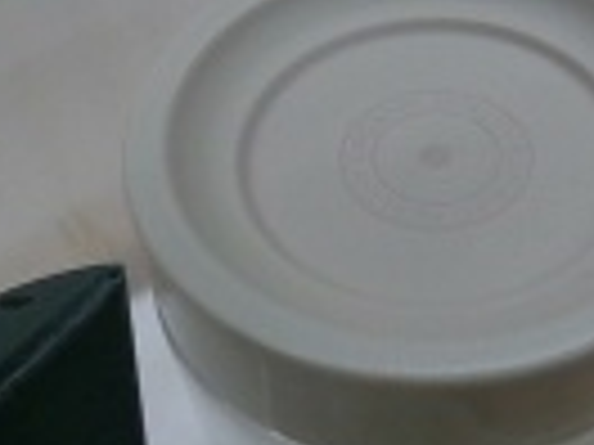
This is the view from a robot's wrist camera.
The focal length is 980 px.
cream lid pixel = (x=434, y=186)
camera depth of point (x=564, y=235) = 12 centimetres
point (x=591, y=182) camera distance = 12 centimetres
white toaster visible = No
